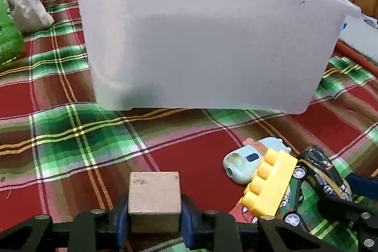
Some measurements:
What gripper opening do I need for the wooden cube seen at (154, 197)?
around 1.1 in
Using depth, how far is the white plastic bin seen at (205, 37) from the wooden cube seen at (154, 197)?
around 5.2 in
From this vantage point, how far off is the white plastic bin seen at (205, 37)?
around 7.4 in
